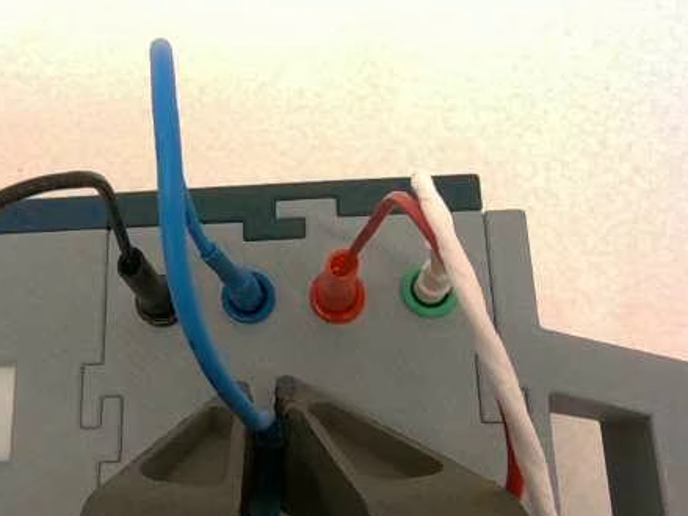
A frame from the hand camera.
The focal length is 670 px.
The camera is separated from the red plug at <336, 292> by 0.155 m.
Between the spot at pixel <262, 176> and the spot at pixel <613, 430>, the lens is nearest to the spot at pixel <613, 430>.
The range from the camera to the blue socket at <246, 295> is 0.161 m.
